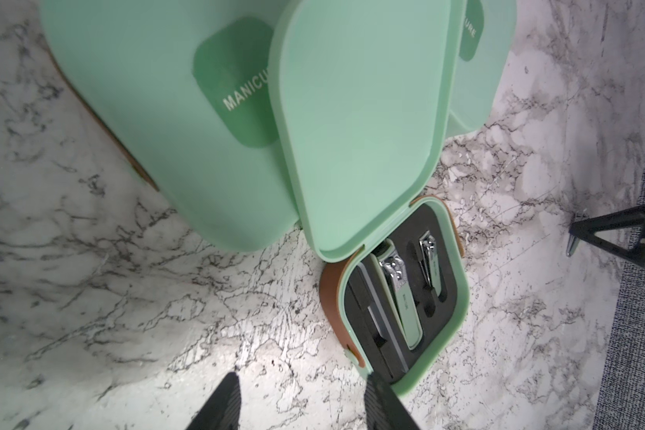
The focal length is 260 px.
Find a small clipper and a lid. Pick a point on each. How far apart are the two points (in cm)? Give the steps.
Small clipper: at (431, 264), depth ≈ 18.4 cm
Lid: at (363, 63), depth ≈ 9.5 cm
Offset in the image plane ≈ 10.5 cm
Depth offset = 18.4 - 9.5 = 8.9 cm
Total distance = √(offset in the image plane² + depth offset²) = √(10.5² + 8.9²) = 13.8 cm
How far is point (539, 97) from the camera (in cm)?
26.0
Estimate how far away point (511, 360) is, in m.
0.287
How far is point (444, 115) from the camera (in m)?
0.139
